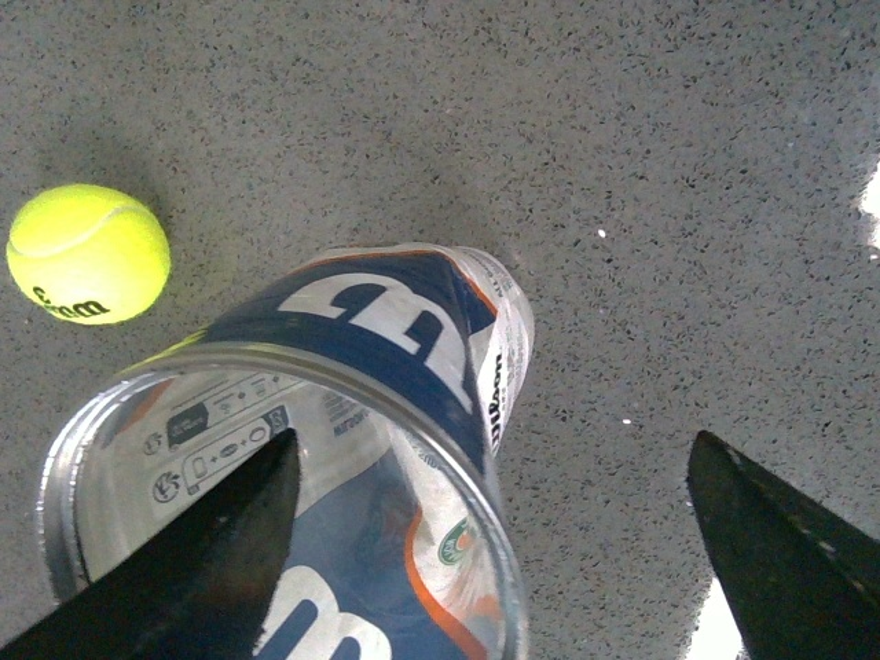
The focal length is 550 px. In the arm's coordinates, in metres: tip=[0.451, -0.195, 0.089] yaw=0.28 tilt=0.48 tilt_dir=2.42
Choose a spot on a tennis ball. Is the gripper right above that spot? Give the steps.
Tennis ball: at (87, 248)
Going straight down, the gripper lands at: (487, 453)
Error right in the picture ≈ -0.198 m
Error up in the picture ≈ 0.038 m
Picture right, in the arm's axes = (cos(yaw), sin(yaw)) = (cos(0.28), sin(0.28)) = (0.961, 0.276)
Picture up, in the arm's axes = (-sin(yaw), cos(yaw)) = (-0.276, 0.961)
Move = error right * picture right + error up * picture up = -0.198 * (0.961, 0.276) + 0.038 * (-0.276, 0.961) = (-0.201, -0.018) m
Target = tip + move = (0.451, -0.195) + (-0.201, -0.018) = (0.250, -0.213) m
Distance to move = sqrt((-0.201)^2 + (-0.018)^2) = 0.202 m
Lined up (within 0.02 m)? 0.202 >= 0.02, so no
